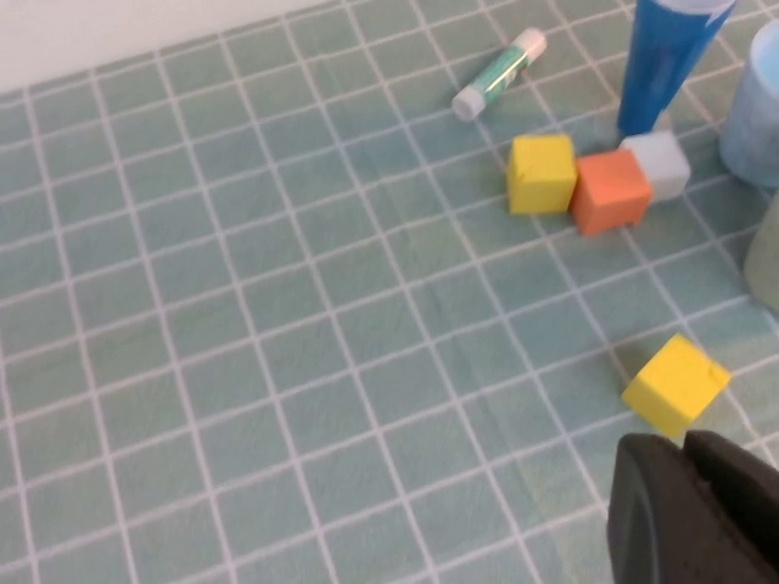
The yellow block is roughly 5.0 cm across.
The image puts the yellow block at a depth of 39.0 cm.
